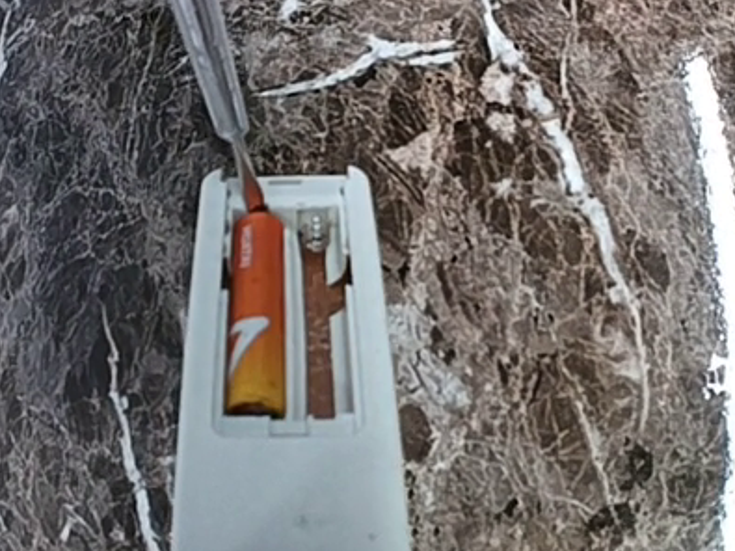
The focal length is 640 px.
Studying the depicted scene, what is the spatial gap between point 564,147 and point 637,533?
0.368ft

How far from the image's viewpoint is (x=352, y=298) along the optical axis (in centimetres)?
11.2

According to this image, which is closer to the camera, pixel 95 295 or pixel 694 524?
pixel 694 524

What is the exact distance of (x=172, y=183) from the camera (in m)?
0.22

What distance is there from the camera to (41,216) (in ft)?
0.79

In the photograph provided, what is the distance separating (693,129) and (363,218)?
0.12 metres

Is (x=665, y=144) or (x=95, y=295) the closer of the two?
(x=665, y=144)

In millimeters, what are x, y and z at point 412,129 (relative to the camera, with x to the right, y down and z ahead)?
(15, -46, 199)

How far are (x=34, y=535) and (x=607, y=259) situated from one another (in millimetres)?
229

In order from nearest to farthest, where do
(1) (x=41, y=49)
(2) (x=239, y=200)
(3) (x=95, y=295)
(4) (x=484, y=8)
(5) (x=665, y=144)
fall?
(2) (x=239, y=200)
(5) (x=665, y=144)
(4) (x=484, y=8)
(3) (x=95, y=295)
(1) (x=41, y=49)

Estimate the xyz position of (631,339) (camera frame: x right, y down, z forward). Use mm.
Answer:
(74, 17, 168)

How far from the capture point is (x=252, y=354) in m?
0.10

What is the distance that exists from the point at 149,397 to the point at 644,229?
6.63 inches

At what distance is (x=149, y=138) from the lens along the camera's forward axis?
229 millimetres

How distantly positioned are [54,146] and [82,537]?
0.16m

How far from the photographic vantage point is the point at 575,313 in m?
0.17

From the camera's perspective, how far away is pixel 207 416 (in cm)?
9.5

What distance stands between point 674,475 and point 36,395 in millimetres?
226

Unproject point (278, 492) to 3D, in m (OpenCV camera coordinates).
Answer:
(-0.012, 0.032, 0.089)

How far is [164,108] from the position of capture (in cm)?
23.0

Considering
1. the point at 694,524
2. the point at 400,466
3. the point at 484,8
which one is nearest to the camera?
the point at 400,466

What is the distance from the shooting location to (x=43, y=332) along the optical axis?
9.00 inches

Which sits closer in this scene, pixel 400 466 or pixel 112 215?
pixel 400 466
